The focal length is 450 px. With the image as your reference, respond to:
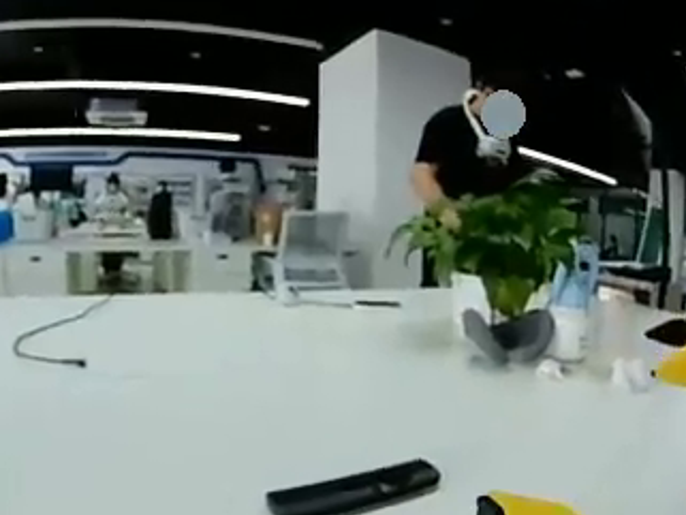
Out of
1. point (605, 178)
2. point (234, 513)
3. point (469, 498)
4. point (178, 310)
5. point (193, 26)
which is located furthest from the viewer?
point (605, 178)

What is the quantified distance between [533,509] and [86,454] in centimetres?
38.6

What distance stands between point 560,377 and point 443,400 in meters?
0.236

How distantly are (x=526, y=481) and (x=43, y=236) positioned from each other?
3.240m

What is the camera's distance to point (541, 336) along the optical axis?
718mm

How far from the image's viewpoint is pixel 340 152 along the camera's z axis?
3.529 m

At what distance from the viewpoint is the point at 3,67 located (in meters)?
3.062

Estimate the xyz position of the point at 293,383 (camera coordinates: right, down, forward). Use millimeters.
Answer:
(-62, 167, 585)

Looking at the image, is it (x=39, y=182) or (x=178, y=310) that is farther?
(x=39, y=182)

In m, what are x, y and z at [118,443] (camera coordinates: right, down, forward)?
(-0.206, 0.180, 0.367)

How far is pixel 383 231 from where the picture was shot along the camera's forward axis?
3.123 meters

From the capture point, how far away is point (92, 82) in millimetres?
3651

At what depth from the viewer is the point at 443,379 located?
635mm

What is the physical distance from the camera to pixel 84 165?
4.157 meters

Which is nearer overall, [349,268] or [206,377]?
[206,377]

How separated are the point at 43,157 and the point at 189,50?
205.4 cm

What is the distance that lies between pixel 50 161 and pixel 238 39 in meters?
2.472

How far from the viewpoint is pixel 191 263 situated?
2.692m

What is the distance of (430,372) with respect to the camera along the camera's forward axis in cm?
65.8

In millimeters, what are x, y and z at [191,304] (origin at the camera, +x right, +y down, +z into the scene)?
(-353, 111, 1016)

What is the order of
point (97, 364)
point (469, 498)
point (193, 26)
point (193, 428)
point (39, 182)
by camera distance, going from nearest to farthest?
point (469, 498), point (193, 428), point (97, 364), point (193, 26), point (39, 182)

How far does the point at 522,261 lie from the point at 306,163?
4.371 meters

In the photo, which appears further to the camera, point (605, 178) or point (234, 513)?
point (605, 178)
